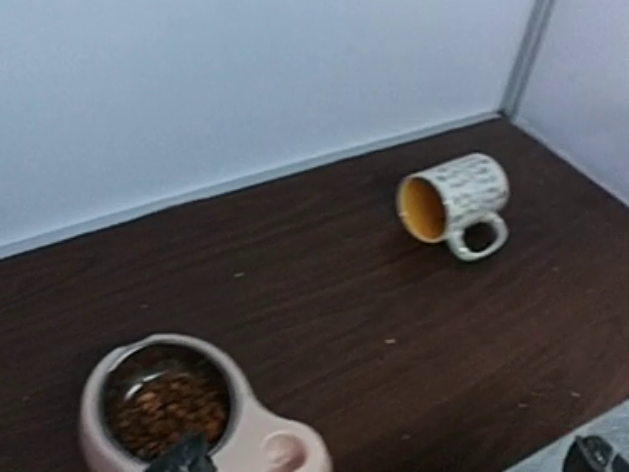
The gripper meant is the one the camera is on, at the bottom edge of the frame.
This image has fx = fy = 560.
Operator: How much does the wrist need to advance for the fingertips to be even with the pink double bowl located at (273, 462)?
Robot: 20.1 centimeters forward.
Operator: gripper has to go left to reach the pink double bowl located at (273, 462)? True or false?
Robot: True
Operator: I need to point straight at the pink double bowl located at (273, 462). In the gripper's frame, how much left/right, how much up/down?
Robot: 9.0 centimeters left and 27.3 centimeters down.
